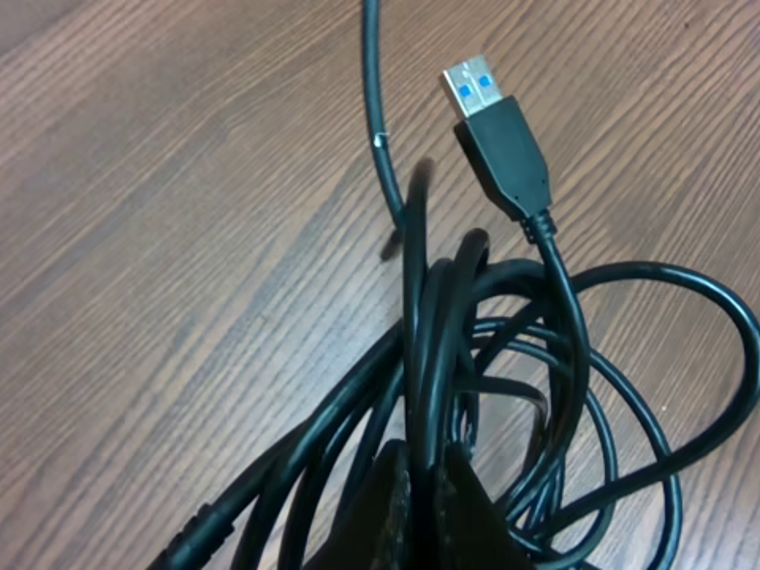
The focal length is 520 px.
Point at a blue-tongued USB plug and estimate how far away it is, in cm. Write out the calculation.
Pixel: (486, 103)
Edges: (459, 66), (534, 216)
Apparent size = sqrt((534 - 459)**2 + (216 - 66)**2) = 168 px
Physical size ~ 3.9 cm
Distance = focal length * physical size / apparent size = 520 * 3.9 / 168 = 12.1 cm
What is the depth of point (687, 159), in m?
0.38
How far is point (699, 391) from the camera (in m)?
0.32
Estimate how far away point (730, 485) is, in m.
0.30
